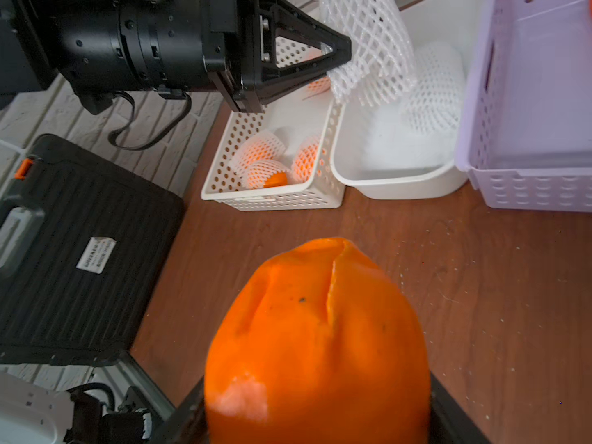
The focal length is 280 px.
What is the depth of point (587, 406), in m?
0.193
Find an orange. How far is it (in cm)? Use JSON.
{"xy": [317, 378], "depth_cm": 6.2}
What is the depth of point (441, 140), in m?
0.333
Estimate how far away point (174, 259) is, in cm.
61.1
